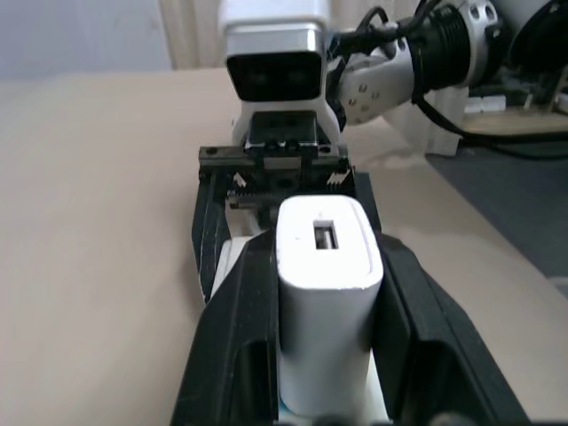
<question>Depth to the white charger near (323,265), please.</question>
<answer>2.9 inches</answer>
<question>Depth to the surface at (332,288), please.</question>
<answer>2.7 inches</answer>
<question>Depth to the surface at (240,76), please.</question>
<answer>6.1 inches</answer>
